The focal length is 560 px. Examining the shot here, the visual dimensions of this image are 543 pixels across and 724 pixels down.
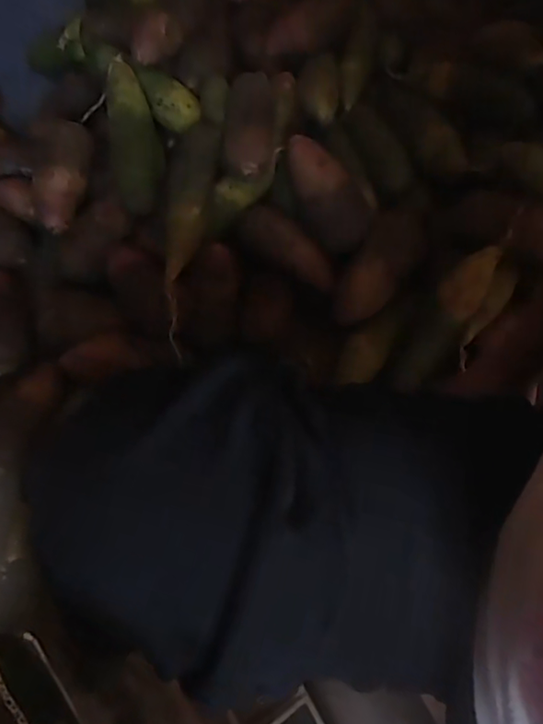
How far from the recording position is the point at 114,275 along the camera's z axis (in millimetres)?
715

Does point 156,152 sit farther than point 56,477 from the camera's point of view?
Yes

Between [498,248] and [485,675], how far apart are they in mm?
494

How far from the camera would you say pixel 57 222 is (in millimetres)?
726

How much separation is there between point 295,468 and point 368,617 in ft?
0.294

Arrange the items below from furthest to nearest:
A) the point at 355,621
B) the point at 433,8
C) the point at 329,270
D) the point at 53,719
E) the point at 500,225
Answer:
the point at 433,8 → the point at 329,270 → the point at 500,225 → the point at 355,621 → the point at 53,719

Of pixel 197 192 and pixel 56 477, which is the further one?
pixel 197 192

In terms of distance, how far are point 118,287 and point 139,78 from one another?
28.7 cm

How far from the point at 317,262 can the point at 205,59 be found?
34.0 centimetres

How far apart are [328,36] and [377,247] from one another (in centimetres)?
35.7

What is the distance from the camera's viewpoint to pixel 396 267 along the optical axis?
0.704 metres

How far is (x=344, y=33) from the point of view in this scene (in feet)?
2.700

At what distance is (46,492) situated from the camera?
0.259 meters

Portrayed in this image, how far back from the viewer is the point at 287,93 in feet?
2.510

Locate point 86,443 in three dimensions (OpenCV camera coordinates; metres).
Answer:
(-0.084, 0.037, 0.254)

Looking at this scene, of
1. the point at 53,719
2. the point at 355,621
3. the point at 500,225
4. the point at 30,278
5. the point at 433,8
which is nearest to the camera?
the point at 53,719

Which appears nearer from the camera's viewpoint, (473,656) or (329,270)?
(473,656)

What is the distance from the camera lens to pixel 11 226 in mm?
783

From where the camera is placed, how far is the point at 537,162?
67.1 centimetres

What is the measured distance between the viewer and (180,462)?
260 mm

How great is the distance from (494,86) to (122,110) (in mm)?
494

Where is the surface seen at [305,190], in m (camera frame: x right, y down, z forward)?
(0.042, -0.214, 0.693)

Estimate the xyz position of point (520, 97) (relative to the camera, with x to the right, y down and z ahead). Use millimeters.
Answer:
(330, -351, 740)
